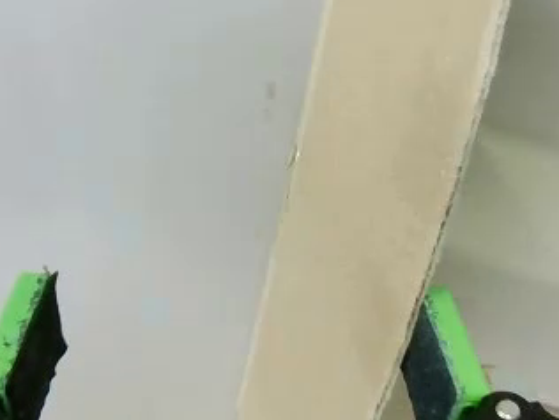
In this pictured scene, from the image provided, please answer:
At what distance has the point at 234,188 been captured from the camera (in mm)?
391

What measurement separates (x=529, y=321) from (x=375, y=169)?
0.23 metres

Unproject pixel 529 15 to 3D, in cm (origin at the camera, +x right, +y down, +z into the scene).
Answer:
(12.5, -9.1, 28.8)

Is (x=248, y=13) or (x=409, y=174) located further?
(x=248, y=13)

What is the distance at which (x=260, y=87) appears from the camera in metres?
0.36

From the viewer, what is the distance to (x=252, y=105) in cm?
36.9

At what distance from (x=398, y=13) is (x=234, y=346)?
32.0 cm

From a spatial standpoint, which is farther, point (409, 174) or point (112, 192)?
point (112, 192)

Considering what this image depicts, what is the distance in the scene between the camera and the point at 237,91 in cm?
37.0

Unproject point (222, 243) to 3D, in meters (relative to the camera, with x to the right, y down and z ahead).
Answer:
(-0.036, 0.022, 0.407)

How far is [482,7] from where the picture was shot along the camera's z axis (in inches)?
4.27

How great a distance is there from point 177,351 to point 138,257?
7.4 cm

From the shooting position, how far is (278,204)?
38.2 cm

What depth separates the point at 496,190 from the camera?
32.3 centimetres

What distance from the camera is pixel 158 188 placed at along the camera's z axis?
0.41 m

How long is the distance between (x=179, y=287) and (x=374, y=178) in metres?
0.30

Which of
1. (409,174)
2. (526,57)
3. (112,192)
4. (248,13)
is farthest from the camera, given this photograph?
(112,192)

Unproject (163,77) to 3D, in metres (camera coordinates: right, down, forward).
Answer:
(-0.071, -0.082, 0.386)

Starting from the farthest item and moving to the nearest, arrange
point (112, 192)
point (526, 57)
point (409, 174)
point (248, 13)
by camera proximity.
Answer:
point (112, 192)
point (248, 13)
point (526, 57)
point (409, 174)

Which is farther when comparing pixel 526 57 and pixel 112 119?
pixel 112 119

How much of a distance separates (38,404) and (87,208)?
0.34 m

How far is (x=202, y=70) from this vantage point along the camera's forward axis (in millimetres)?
375

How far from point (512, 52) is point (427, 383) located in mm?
220
